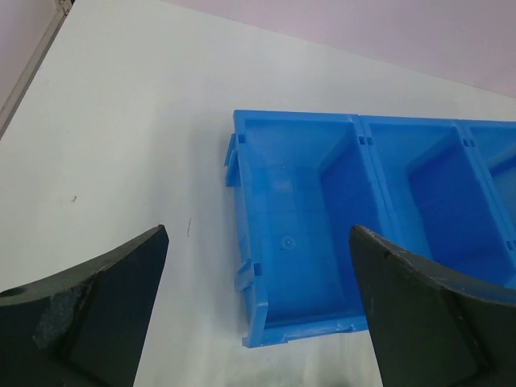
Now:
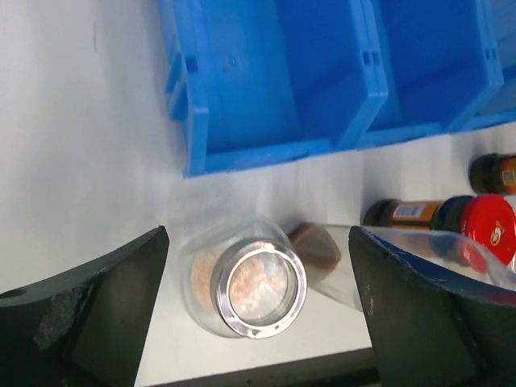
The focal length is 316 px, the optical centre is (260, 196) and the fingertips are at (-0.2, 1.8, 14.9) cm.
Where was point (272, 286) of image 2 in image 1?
out of view
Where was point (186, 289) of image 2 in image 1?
out of view
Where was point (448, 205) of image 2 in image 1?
out of view
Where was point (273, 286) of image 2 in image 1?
out of view
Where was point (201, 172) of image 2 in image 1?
[259, 344]
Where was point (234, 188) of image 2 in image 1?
[285, 354]
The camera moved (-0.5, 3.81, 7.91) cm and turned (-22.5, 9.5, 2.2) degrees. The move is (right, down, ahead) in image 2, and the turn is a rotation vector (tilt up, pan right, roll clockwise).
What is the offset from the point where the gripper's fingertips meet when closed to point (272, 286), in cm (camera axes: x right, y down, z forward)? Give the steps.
In image 1: out of view, so can't triangulate
Estimated depth ≈ 22.4 cm
Right of the camera = (x - centre x) × depth / focal length = (272 - 260) × 22.4 / 316 = 0.9 cm
Down from the camera = (y - centre y) × depth / focal length = (286 - 196) × 22.4 / 316 = 6.4 cm
From the fingertips = (right, down, depth) - fingertips = (0.9, 6.4, 22.4) - (-0.2, 1.8, 14.9) = (1.1, 4.6, 7.5) cm
Would the fingertips close on that exact spot? no
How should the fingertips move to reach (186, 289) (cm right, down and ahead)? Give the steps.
In image 1: out of view, so can't triangulate
Estimated depth ≈ 28.6 cm
Right of the camera = (x - centre x) × depth / focal length = (186 - 260) × 28.6 / 316 = -6.7 cm
Down from the camera = (y - centre y) × depth / focal length = (289 - 196) × 28.6 / 316 = 8.4 cm
From the fingertips = (right, down, depth) - fingertips = (-6.7, 8.4, 28.6) - (-0.2, 1.8, 14.9) = (-6.5, 6.6, 13.7) cm
Would the fingertips close on that exact spot? no
